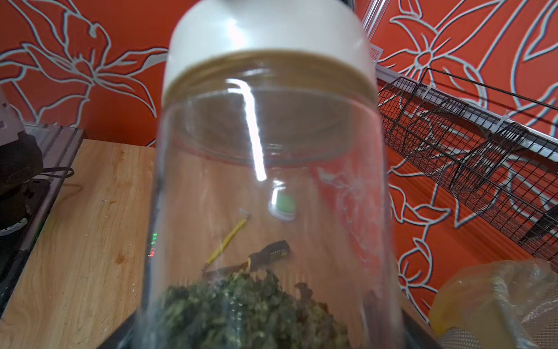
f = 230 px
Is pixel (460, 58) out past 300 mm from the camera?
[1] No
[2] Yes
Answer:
[2]
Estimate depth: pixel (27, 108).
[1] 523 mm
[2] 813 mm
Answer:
[1]
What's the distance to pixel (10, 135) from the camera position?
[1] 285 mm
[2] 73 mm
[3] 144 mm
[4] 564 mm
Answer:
[1]
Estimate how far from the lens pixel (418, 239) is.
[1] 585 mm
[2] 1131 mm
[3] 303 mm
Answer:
[1]
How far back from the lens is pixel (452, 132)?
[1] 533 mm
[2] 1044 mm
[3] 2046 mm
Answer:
[1]
